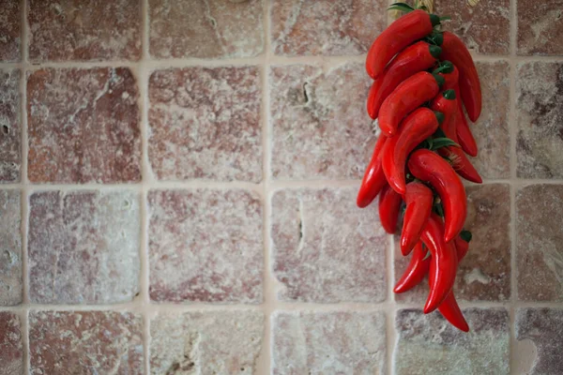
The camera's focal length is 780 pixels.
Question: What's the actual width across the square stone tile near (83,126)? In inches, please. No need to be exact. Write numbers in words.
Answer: Four inches

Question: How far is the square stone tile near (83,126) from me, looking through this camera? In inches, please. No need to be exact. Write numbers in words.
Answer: Twenty-six inches

